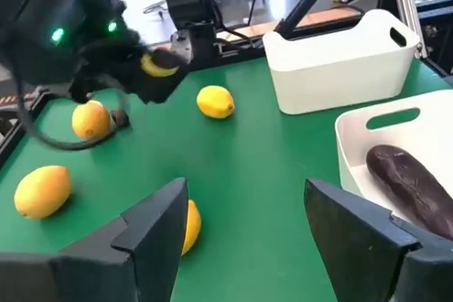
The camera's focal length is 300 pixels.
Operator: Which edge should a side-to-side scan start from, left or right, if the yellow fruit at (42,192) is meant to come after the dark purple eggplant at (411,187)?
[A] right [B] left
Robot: A
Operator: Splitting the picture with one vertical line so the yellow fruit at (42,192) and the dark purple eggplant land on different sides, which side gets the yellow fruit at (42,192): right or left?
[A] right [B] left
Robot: B
